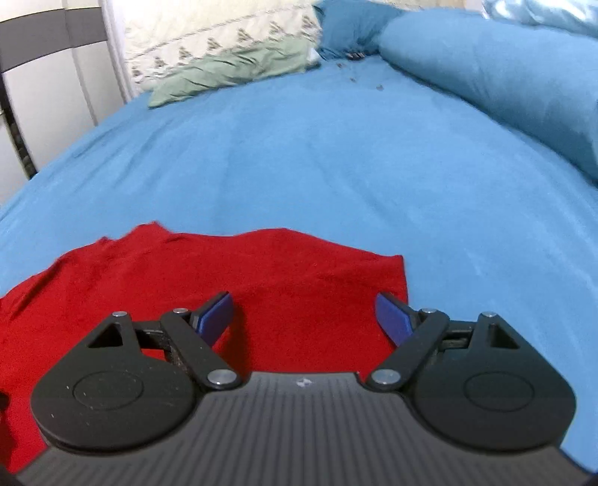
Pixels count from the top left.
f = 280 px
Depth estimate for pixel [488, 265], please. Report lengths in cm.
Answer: Estimated at 16.0 centimetres.
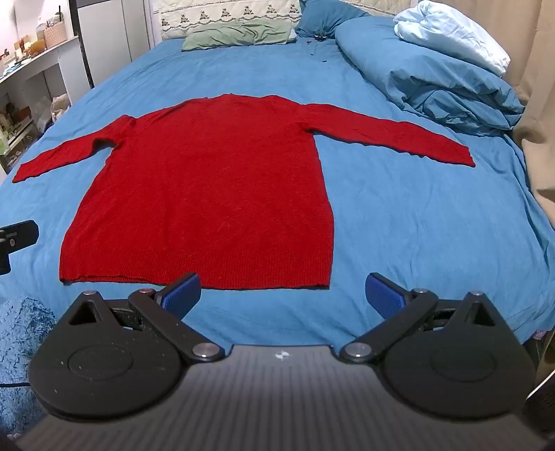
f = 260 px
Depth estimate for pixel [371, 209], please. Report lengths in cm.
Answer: Estimated at 38.7 centimetres.
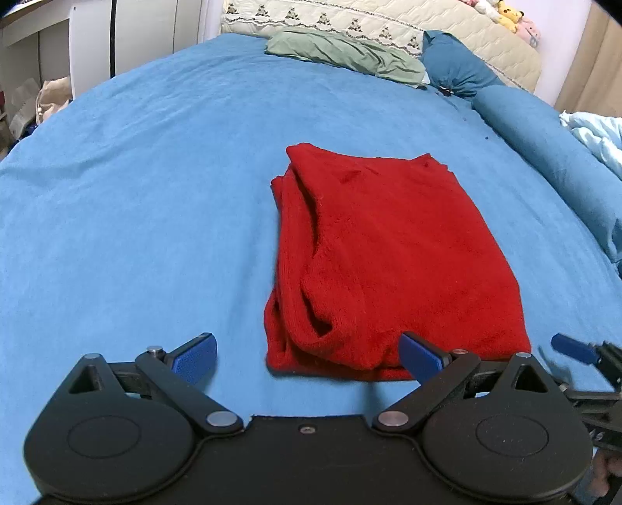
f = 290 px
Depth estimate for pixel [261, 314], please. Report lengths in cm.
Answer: Estimated at 18.7 centimetres.
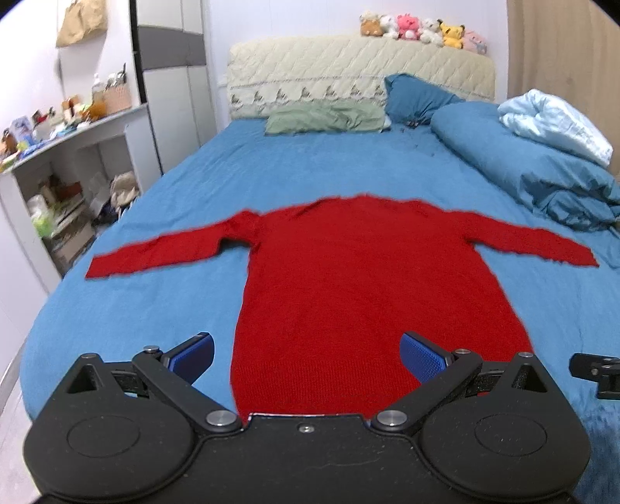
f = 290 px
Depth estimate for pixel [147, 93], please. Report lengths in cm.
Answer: Estimated at 96.4 centimetres.
